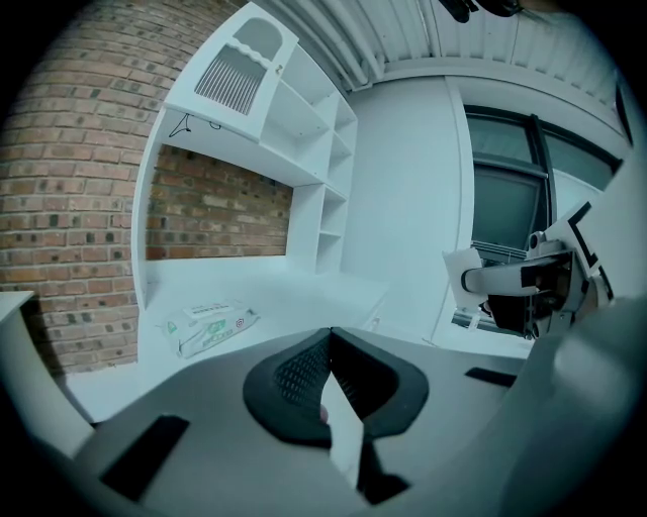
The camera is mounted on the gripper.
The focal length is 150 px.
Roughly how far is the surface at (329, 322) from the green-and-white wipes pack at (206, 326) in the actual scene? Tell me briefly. Around 27.8 centimeters, point to point.
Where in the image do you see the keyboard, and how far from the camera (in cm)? I'd need a view that shows the keyboard, and this one doesn't.
